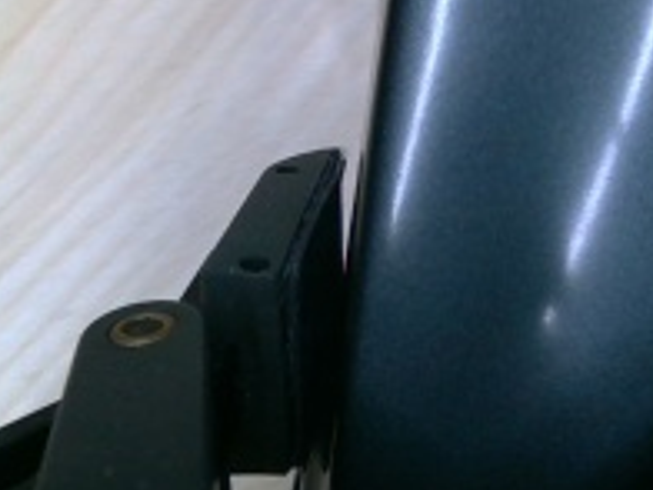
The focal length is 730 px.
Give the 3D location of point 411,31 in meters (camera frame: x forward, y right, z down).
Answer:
(0.075, 0.009, -0.023)

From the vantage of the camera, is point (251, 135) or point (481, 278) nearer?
point (481, 278)

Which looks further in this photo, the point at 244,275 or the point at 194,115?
the point at 194,115

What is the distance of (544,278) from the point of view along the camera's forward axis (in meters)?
0.072

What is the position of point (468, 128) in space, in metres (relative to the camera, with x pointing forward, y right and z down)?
(0.074, 0.015, -0.012)

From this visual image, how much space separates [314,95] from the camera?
0.149 meters

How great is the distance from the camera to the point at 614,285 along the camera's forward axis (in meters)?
0.071

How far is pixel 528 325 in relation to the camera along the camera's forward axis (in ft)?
0.239

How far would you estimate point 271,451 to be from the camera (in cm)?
8.3

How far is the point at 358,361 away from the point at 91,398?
25mm

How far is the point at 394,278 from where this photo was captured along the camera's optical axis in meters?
0.076

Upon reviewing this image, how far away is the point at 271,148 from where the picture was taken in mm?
147

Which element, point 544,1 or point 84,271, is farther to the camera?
point 84,271

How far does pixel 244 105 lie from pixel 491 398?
0.093m

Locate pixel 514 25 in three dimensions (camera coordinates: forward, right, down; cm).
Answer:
(7.2, 2.0, -2.3)

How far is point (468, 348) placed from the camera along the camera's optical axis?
74 mm

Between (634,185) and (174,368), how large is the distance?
4.9cm

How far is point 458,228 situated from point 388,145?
12 millimetres

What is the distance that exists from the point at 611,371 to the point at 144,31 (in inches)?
4.71

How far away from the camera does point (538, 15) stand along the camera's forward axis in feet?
0.236
